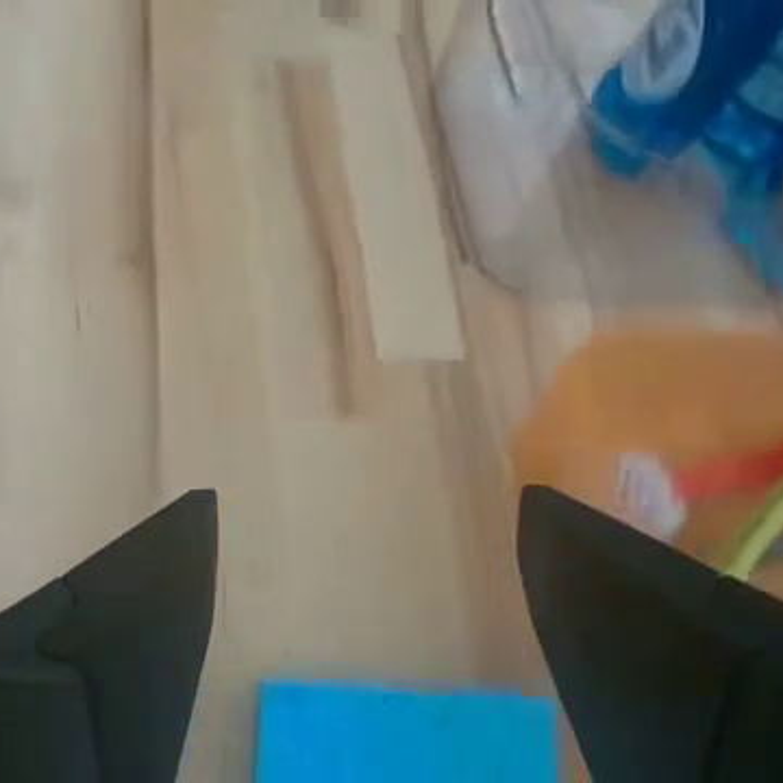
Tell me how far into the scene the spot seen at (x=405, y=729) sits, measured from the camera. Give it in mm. 235 mm.
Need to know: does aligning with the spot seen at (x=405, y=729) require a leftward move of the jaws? No.
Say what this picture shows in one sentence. A gripper with two dark jaws is over a light wooden surface, with a flat bright blue item at the bottom and blurry orange, clear and blue items on the right.
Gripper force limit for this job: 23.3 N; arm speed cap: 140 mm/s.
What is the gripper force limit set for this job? 23.3 N
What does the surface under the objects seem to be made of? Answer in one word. Wood
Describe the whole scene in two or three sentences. The camera looks down on a pale wooden surface with visible planks and grain, and two dark gripper jaws come in from the lower corners. A flat bright blue item with a straight edge is at the bottom between the jaws. On the right are a blurry orange item with red and white parts, a yellow-green strip, and something clear and plastic-looking with dark blue parts.
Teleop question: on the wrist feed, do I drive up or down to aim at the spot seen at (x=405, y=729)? Down.
